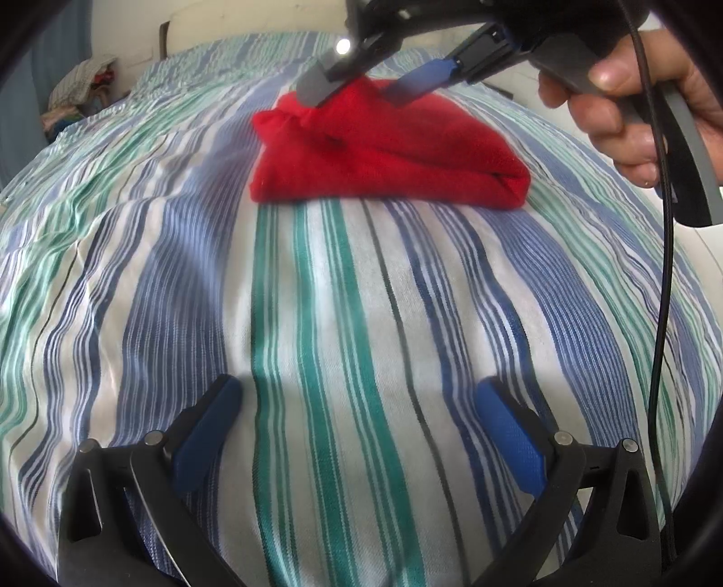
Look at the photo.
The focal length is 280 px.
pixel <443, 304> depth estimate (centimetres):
12.1
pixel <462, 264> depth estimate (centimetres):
13.8
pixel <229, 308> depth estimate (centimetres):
11.2
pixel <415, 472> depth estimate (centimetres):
7.8
